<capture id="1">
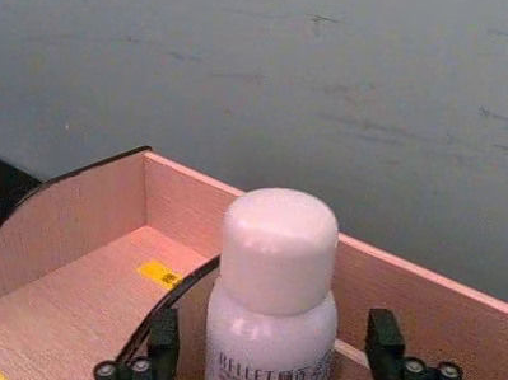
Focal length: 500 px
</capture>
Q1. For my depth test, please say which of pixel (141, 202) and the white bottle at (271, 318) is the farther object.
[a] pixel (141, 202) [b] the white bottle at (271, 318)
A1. a

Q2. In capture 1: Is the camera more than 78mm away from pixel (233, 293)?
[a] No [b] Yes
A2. b

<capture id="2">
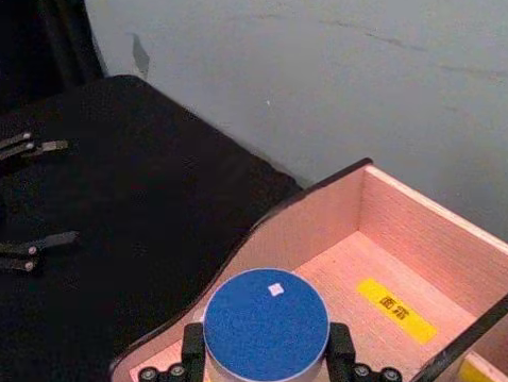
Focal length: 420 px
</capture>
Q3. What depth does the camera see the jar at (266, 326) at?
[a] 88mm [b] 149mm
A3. b

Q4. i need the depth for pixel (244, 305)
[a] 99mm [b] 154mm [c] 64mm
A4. b

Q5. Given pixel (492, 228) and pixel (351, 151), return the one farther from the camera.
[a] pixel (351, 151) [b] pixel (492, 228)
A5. a

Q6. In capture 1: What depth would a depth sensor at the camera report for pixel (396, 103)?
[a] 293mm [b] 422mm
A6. a

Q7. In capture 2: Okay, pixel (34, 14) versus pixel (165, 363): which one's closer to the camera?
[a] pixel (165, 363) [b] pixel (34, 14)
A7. a

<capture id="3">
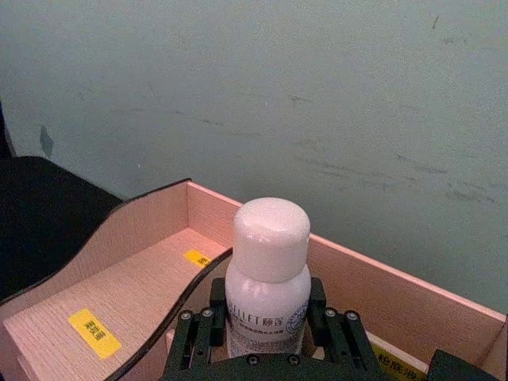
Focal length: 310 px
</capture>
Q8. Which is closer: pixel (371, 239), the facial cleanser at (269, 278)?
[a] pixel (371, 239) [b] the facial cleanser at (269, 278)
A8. b

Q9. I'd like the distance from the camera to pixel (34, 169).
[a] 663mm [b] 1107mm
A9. a

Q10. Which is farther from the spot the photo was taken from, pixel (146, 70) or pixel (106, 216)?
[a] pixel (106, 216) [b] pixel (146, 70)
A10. b

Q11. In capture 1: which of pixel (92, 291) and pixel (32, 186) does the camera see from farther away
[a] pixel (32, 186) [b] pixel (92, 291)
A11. a

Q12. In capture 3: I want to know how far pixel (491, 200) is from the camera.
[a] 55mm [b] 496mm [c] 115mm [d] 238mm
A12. d

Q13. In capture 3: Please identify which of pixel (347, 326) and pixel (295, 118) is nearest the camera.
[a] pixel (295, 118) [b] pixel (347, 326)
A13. b

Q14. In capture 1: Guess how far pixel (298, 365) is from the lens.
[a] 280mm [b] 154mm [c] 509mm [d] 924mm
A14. b

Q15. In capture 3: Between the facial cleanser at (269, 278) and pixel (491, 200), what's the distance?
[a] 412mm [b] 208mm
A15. b

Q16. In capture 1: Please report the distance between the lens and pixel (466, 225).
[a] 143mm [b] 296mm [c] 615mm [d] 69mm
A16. b

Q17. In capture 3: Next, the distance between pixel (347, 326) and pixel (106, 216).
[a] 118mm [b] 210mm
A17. b

